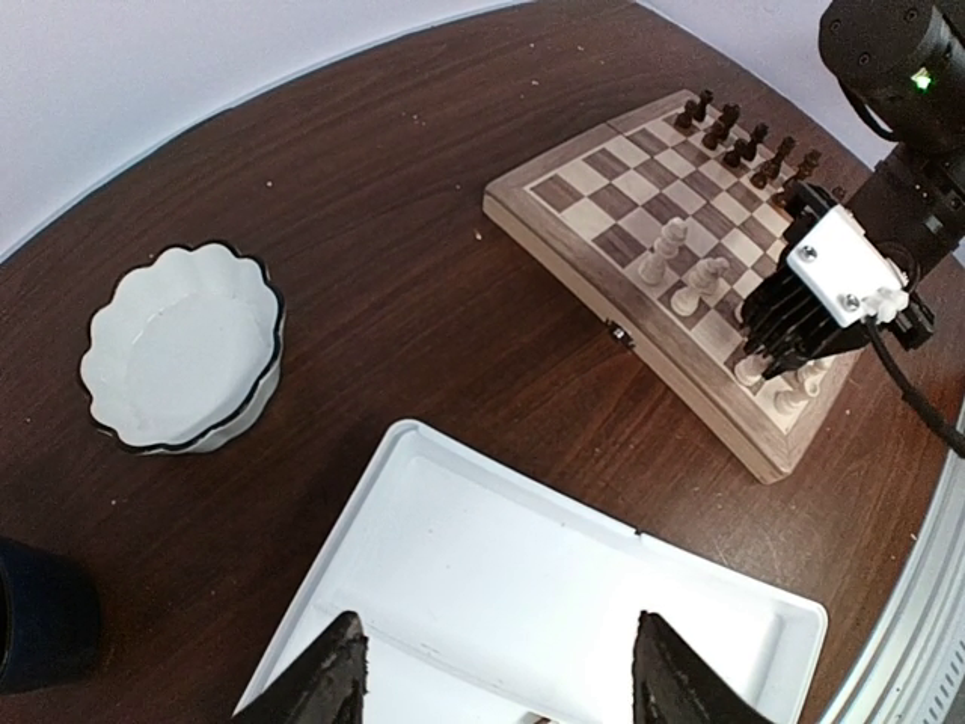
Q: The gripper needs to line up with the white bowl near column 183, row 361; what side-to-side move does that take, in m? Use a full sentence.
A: With respect to the gripper tips, the lateral displacement of the white bowl near column 183, row 361 is 0.205 meters to the left.
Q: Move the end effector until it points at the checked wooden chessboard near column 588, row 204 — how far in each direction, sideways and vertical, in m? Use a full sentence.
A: The in-plane displacement between the gripper axis and the checked wooden chessboard near column 588, row 204 amounts to 0.064 meters to the right and 0.056 meters up.
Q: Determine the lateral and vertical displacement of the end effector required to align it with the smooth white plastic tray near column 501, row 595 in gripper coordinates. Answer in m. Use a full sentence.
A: In the gripper's frame, pointing the fingers straight at the smooth white plastic tray near column 501, row 595 calls for a shift of 0.001 meters to the right and 0.125 meters down.
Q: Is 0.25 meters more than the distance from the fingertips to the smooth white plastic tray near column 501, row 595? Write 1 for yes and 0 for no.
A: 1
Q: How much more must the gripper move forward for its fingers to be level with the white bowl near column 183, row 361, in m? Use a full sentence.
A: The approach depth from the fingertips to the white bowl near column 183, row 361 is about 0.200 meters.
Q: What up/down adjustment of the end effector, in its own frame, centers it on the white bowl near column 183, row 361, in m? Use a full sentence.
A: The gripper's vertical error to the white bowl near column 183, row 361, expressed in its own frame, is 0.022 meters down.
